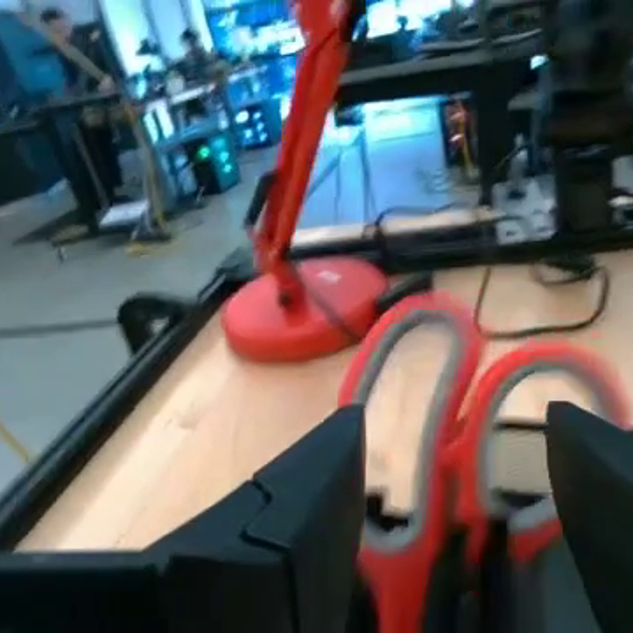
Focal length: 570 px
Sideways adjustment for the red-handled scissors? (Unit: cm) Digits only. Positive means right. +0.4
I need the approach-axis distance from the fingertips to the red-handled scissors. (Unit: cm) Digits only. 1.2
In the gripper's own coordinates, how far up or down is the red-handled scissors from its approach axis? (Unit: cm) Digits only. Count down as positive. +2.8
